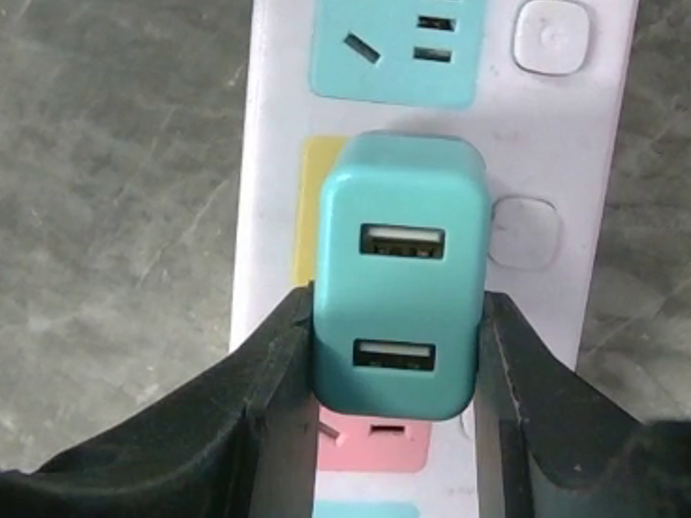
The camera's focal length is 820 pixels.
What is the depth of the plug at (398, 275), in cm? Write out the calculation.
Actual size ≈ 2.5 cm
Edges: (317, 269), (483, 282)
Size in the image = √((483 - 317)² + (282 - 269)²) = 167 px
Distance from the camera = focal length × actual size / size in the image = 820 × 2.5 / 167 = 12.3 cm
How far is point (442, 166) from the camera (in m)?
0.124
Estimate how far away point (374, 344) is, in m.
0.123
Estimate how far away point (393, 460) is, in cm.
18.4
